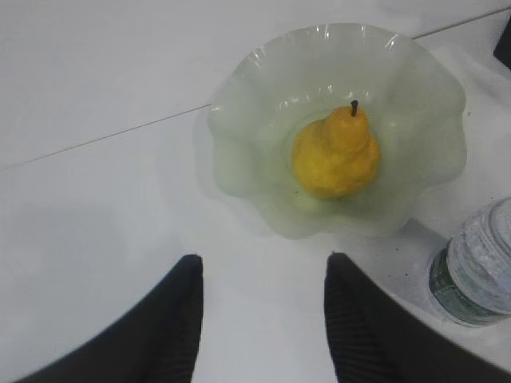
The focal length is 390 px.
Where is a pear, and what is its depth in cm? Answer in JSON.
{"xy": [335, 152], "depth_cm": 31.0}
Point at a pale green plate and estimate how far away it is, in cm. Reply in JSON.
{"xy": [240, 159], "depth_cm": 36.5}
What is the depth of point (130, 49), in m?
0.51
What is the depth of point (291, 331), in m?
0.32
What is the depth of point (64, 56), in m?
0.53
